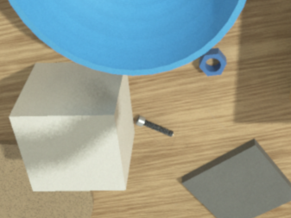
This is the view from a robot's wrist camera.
**Question:** Depth estimate for the tile seen at (x=240, y=184), please.
**Answer:** Approx. 31.0 centimeters

**Question:** Depth estimate for the bolt seen at (x=153, y=126), please.
**Answer:** Approx. 29.1 centimeters

**Question:** Depth estimate for the coaster seen at (x=10, y=196), please.
**Answer:** Approx. 33.6 centimeters

**Question:** Depth estimate for the nut seen at (x=212, y=68), please.
**Answer:** Approx. 26.6 centimeters

**Question:** Depth estimate for the spot at (x=112, y=163), please.
**Answer:** Approx. 25.0 centimeters

**Question:** Depth estimate for the spot at (x=212, y=146), please.
**Answer:** Approx. 30.2 centimeters

